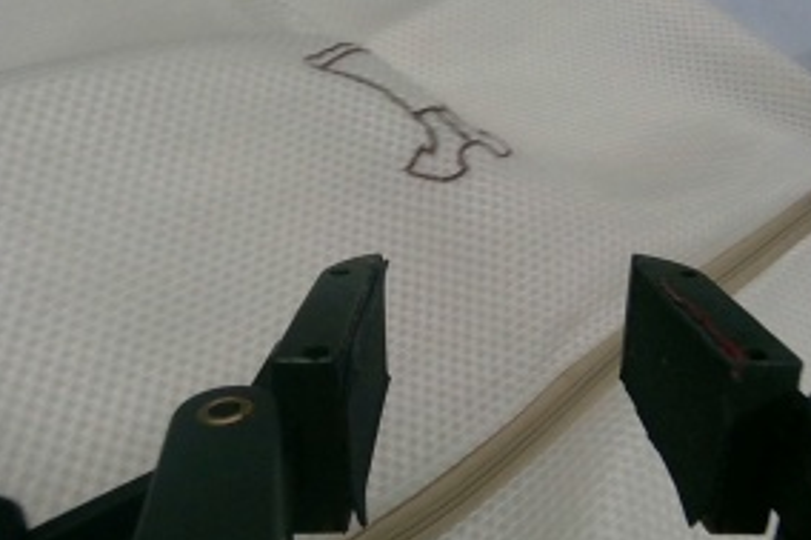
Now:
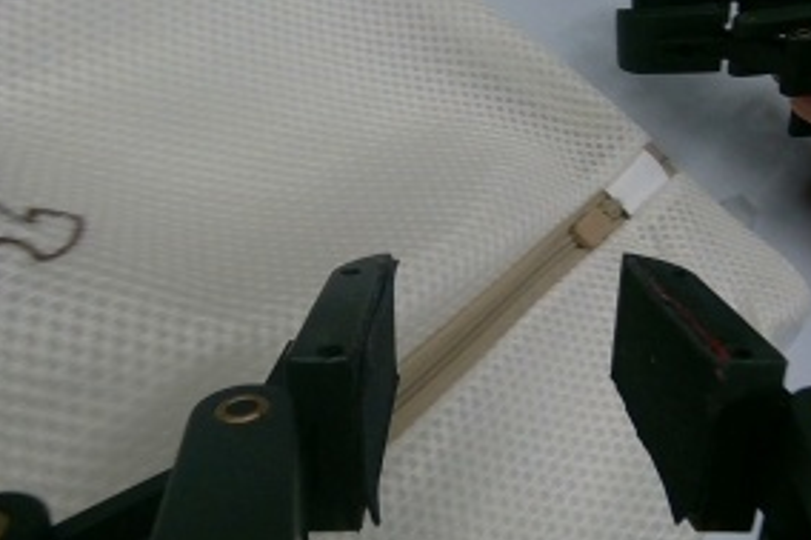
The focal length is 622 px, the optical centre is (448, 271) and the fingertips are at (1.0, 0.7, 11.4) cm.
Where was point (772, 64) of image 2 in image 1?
out of view
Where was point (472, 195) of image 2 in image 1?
[737, 167]
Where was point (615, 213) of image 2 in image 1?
out of view
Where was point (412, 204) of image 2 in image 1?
[691, 169]
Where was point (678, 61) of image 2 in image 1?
out of view
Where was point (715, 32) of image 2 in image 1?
out of view
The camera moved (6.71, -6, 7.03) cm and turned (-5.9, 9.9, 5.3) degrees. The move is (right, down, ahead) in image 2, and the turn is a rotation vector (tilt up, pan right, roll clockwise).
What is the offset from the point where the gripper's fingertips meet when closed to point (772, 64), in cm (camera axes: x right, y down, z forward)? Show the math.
Same point in image 1: out of view, so can't triangulate
Depth ≈ 22.4 cm
Right of the camera = (x − centre x) × depth ÷ focal length = (772 − 448) × 22.4 ÷ 622 = 11.7 cm
Down from the camera = (y − centre y) × depth ÷ focal length = (64 − 271) × 22.4 ÷ 622 = -7.5 cm
Offset = (right, down, depth) − fingertips = (11.7, -7.5, 22.4) − (1.0, 0.7, 11.4) = (10.7, -8.2, 11.0) cm
If I closed now, would that point be between the fingertips? no
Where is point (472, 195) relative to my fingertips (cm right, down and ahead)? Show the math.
Same point in image 1: (737, 167)
Lens distortion: small
Without the rotation = (737, 167) rotated by (5.9, -9.9, -5.3) degrees = (607, 87)
Parallax in x = 607 − 472 = 135 px
Pixels from centre = 607 − 448 = 159 px
Depth = (focal length × move right − pixels from centre × move ahead) ÷ parallax = (622 × 6.71 − 159 × 7.03) ÷ 135 = (4173.62 − 1117.77) ÷ 135 = 3055.85 ÷ 135 = 22.6 cm
Right of the camera = (x − centre x) × depth ÷ focal length = (472 − 448) × 22.6 ÷ 622 = 0.9 cm
Down from the camera = (y − centre y) × depth ÷ focal length = (195 − 271) × 22.6 ÷ 622 = -2.8 cm
Offset = (right, down, depth) − fingertips = (0.9, -2.8, 22.6) − (1.0, 0.7, 11.4) = (-0.1, -3.5, 11.2) cm
If I closed now, would that point be between the fingertips? no
